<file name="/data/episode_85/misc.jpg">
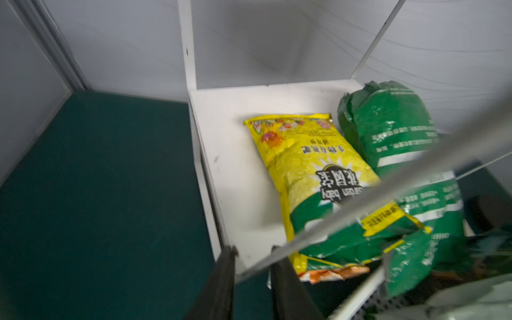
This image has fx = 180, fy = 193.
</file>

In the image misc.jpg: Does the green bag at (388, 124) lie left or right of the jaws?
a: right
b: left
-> a: right
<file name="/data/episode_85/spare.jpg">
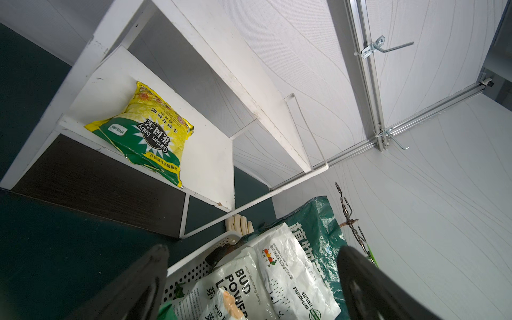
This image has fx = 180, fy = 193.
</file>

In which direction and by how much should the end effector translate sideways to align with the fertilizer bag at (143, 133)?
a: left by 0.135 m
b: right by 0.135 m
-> a: left by 0.135 m
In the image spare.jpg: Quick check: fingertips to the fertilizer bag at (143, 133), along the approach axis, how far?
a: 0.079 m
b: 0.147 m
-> b: 0.147 m
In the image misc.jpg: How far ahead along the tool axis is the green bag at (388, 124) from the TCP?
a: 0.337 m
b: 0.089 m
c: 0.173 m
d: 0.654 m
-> b: 0.089 m
